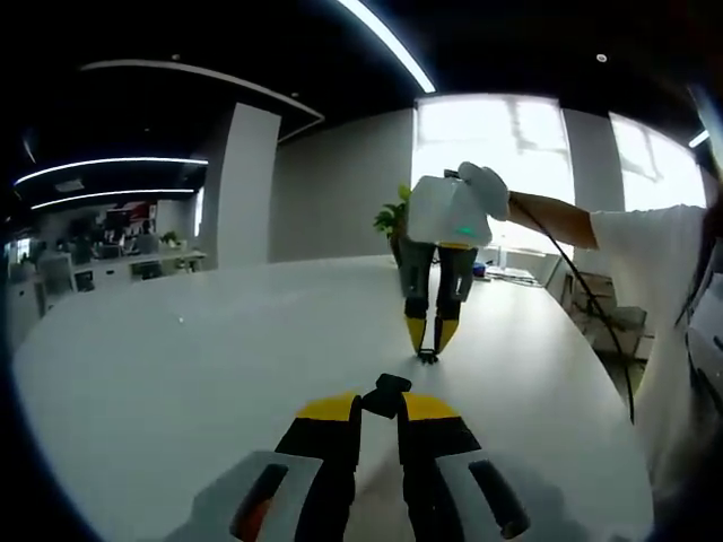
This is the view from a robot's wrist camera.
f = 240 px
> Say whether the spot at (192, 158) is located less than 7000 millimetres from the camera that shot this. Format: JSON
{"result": true}
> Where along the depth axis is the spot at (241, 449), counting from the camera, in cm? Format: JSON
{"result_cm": 11.7}
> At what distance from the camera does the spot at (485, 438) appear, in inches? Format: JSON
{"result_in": 5.5}
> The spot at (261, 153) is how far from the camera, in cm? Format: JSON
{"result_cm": 239.4}
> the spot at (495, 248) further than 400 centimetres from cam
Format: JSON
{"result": false}
